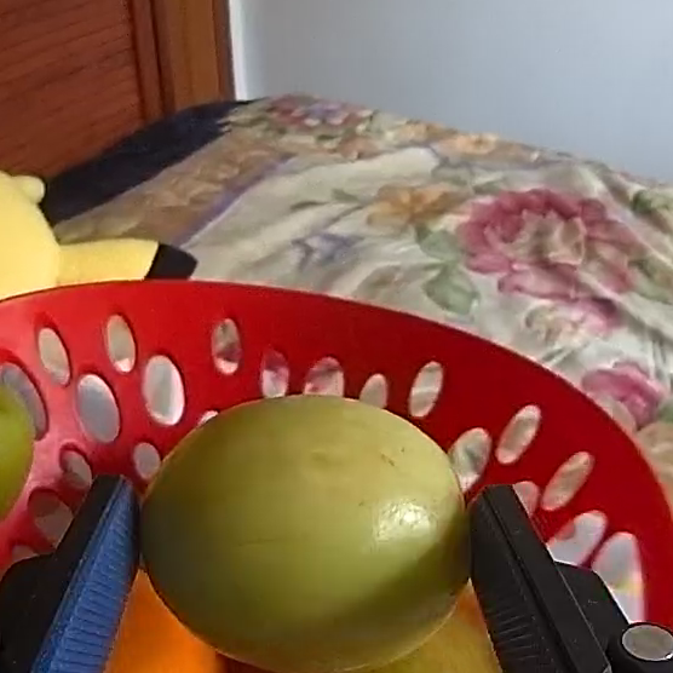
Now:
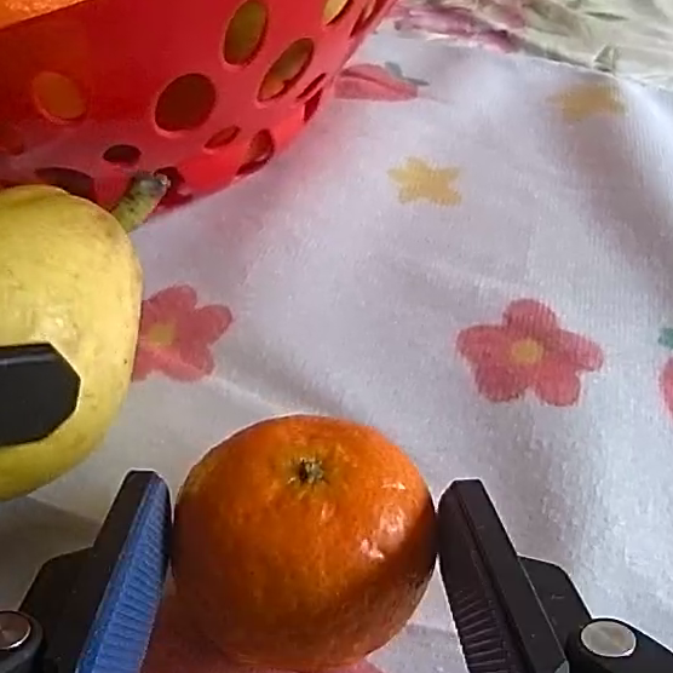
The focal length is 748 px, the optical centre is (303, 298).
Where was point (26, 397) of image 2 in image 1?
moved
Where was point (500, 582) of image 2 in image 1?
on the gripper
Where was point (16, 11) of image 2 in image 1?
out of view
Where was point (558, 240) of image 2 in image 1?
out of view
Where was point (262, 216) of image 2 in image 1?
out of view
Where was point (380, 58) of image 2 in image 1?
hidden
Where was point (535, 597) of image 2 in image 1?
on the gripper
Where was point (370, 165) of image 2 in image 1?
out of view
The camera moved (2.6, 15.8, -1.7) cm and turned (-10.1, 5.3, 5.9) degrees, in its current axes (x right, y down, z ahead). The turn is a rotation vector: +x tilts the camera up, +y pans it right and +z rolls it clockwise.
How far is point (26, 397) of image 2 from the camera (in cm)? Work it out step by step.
Same point in image 1: it moved, so can't triangulate
Depth ≈ 11.7 cm
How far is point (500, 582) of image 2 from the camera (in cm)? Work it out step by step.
Same point in image 1: it moves with the camera, so can't triangulate
Depth ≈ 8.8 cm
